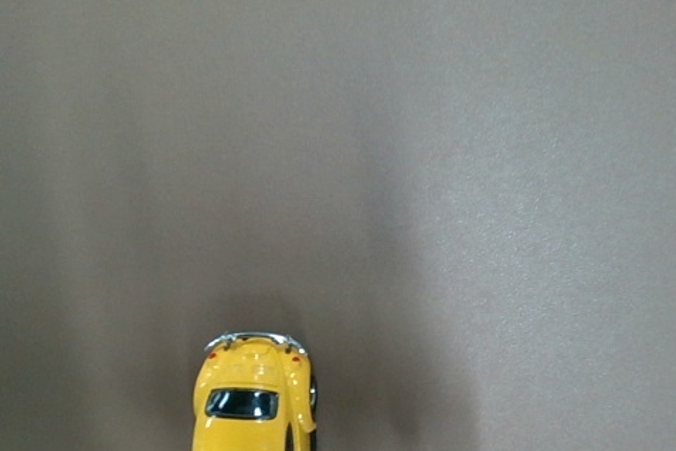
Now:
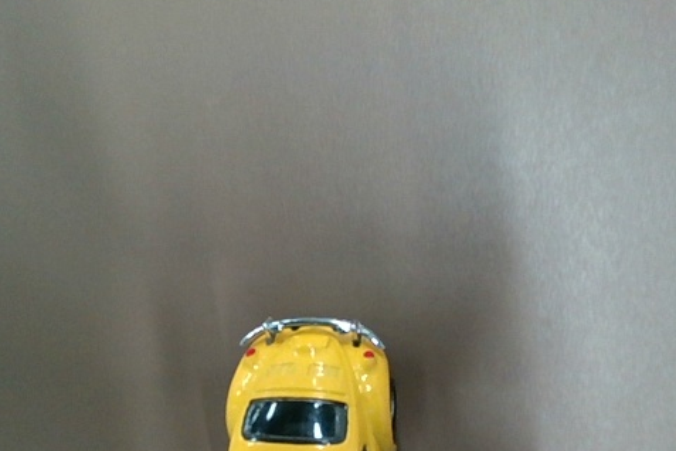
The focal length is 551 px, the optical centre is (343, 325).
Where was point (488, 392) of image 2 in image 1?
[391, 379]
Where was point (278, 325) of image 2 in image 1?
[232, 337]
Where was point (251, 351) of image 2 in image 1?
[213, 354]
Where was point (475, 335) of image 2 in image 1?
[381, 338]
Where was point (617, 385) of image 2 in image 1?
[479, 370]
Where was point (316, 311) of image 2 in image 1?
[266, 323]
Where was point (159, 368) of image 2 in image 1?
[147, 369]
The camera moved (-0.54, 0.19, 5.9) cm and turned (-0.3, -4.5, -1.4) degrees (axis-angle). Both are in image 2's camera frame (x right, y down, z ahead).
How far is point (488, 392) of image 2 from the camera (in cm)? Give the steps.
Same point in image 1: (391, 379)
Lens distortion: small
Corrected for the turn = (391, 379) rotated by (0.3, 4.5, 1.4) degrees = (434, 378)
Parallax in x = 434 - 488 = -54 px
Pixels from centre = 434 - 343 = 91 px
Depth = (focal length * move right - pixels from centre * move ahead) / parallax = (551 * (-0.54) - 91 * 5.9) / (-54) = (-297.54 - 536.9) / (-54) = -834.44 / (-54) = 15.5 cm
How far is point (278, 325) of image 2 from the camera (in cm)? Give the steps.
Same point in image 1: (232, 337)
Lens distortion: small
Corrected for the turn = (232, 337) rotated by (0.3, 4.5, 1.4) degrees = (276, 332)
Parallax in y = 332 - 325 = 7 px, too small to triangulate
Depth: about 15.5 cm
